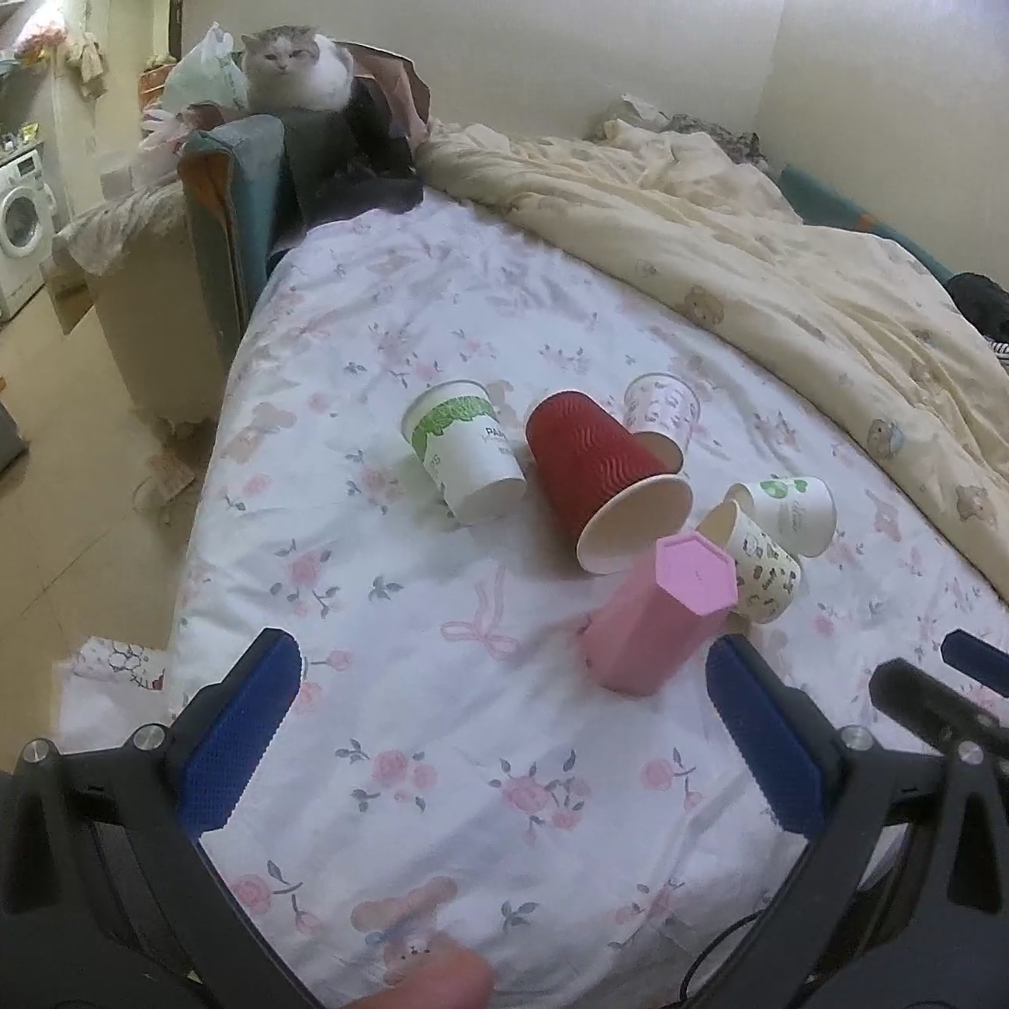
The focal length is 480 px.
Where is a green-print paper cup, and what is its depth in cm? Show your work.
Location: (464, 446)
Edges: (432, 387), (493, 517)
Apparent span = sqrt((493 - 432)^2 + (517 - 387)^2) = 144 px
True span ≈ 9.7 cm
Distance from the camera = focal length * true span / apparent span = 480 * 9.7 / 144 = 32.3 cm
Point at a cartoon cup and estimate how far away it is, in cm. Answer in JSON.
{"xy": [758, 562], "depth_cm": 27.4}
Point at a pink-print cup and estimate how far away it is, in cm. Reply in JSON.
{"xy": [657, 410], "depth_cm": 35.4}
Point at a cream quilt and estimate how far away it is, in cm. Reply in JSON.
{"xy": [809, 257], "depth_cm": 72.1}
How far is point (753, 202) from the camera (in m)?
0.955
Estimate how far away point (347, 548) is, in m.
0.294
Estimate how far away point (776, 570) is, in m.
0.275
